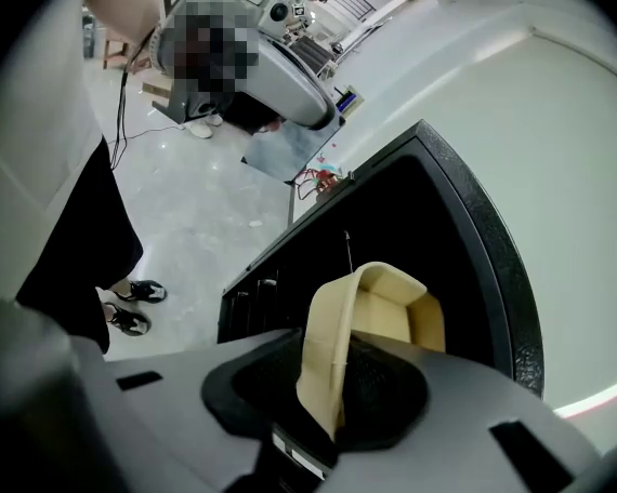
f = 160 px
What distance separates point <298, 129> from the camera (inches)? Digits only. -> 43.5
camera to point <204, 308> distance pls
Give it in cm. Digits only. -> 78.0
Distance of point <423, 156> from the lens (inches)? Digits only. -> 5.0
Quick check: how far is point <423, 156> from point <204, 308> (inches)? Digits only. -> 40.9
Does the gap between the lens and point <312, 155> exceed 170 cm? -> No.
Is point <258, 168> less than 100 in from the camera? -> Yes.
